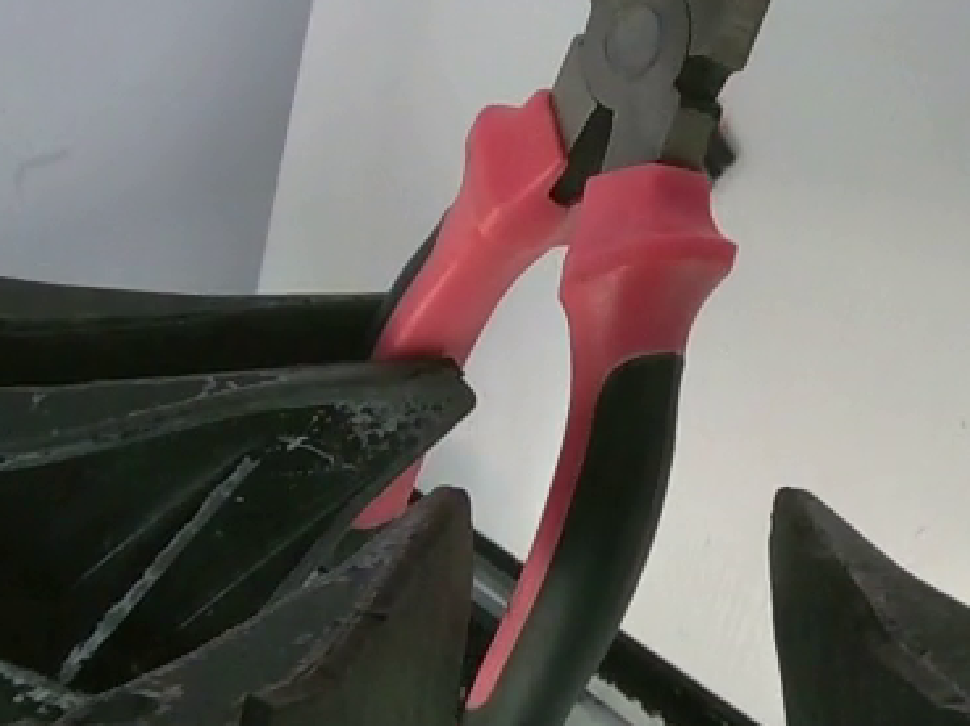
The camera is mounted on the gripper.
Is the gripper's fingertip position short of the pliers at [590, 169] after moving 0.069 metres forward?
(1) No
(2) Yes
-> 1
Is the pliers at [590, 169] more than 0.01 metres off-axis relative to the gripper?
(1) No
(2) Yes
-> 2
